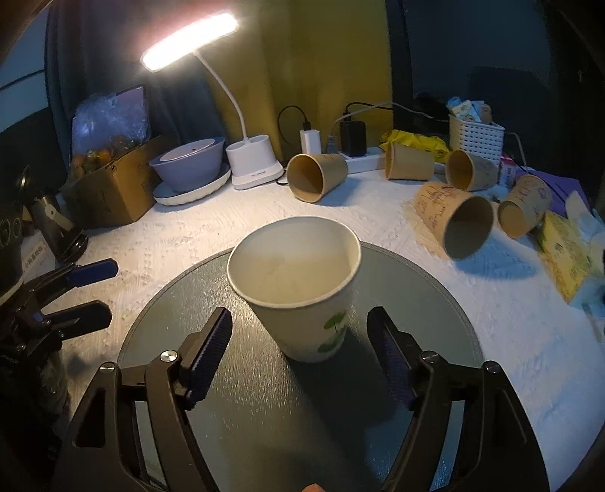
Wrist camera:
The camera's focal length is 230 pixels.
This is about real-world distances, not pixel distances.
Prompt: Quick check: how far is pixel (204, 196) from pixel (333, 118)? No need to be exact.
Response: Roughly 28 centimeters.

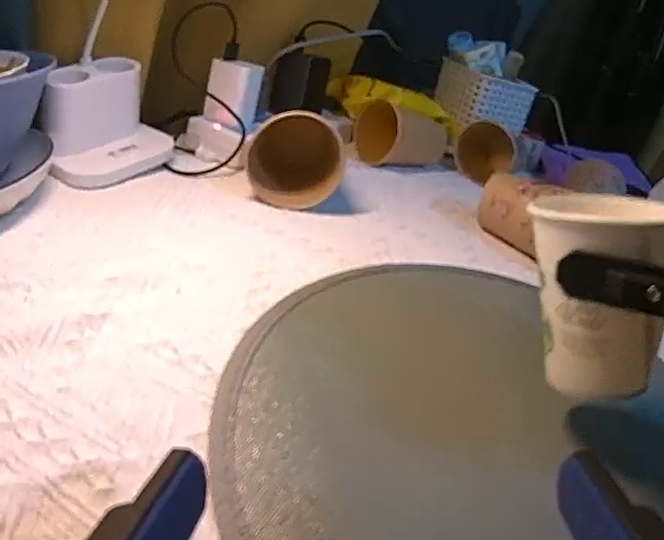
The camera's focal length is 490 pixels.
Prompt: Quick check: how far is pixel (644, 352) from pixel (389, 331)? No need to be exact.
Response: Roughly 13 centimeters.

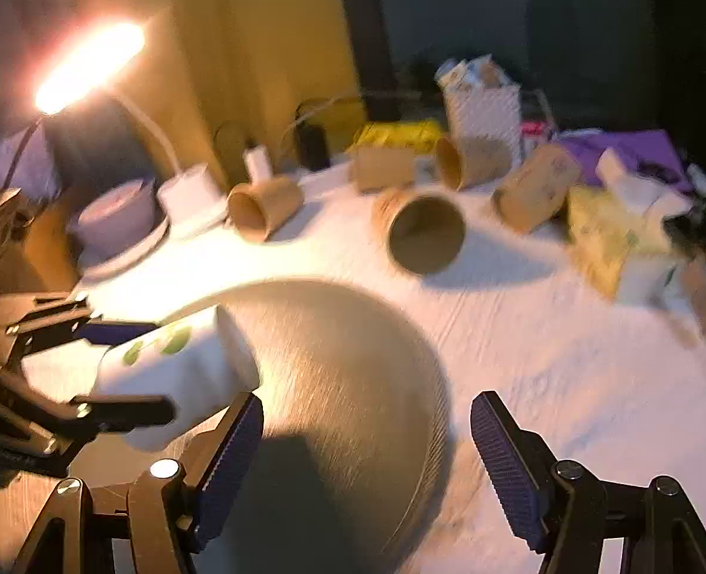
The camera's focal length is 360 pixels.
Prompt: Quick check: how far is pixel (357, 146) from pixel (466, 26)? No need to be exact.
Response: Roughly 34 centimeters.

